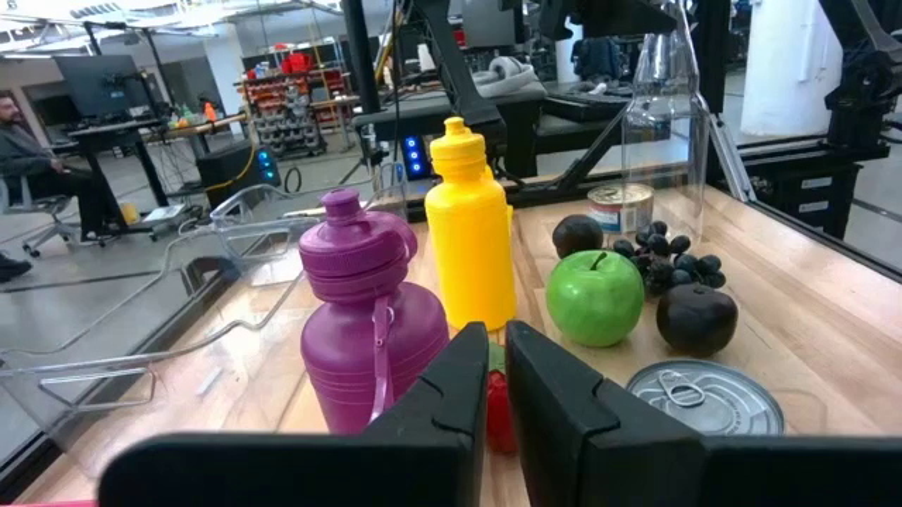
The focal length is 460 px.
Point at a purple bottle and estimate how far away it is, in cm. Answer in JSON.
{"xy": [374, 335], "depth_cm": 19.6}
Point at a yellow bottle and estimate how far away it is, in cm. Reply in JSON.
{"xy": [468, 217], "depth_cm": 38.7}
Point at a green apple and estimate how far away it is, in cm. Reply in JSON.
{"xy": [596, 290], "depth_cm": 35.9}
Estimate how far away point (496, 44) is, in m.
1.170
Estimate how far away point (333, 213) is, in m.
0.193
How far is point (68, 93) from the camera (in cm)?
352.9
